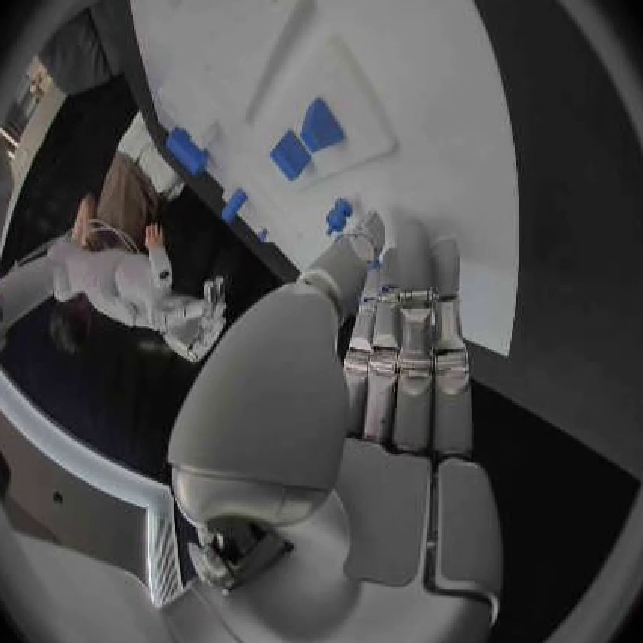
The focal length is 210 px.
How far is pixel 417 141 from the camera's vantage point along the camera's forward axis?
0.242 feet

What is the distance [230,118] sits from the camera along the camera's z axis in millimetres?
133

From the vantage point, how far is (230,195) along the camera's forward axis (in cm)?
28.8

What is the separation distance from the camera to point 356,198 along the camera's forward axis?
0.13m

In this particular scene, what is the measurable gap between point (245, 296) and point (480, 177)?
119.6cm

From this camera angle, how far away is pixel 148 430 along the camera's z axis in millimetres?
1101

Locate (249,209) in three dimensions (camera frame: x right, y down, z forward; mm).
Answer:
(-104, -131, 270)

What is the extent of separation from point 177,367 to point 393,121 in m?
1.44

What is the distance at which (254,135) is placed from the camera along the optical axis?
0.14 m

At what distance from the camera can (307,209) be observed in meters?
0.19

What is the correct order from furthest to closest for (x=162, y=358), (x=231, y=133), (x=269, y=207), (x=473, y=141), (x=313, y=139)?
(x=162, y=358) → (x=269, y=207) → (x=231, y=133) → (x=313, y=139) → (x=473, y=141)

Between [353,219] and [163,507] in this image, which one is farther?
[163,507]

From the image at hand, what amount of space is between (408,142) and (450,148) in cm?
2.0

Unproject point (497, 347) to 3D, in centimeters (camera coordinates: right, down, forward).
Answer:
(15.3, 1.9, 13.9)

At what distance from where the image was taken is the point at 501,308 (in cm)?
10.9

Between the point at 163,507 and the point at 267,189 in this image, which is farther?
the point at 163,507

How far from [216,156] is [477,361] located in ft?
1.29

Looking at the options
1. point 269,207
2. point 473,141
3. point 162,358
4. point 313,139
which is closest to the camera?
point 473,141

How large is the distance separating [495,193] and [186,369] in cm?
146.8

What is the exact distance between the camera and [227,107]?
0.12 m

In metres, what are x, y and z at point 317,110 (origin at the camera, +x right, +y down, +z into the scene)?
(-0.002, -0.079, 0.077)

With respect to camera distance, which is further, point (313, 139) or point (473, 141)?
point (313, 139)

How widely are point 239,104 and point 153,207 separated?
999 millimetres
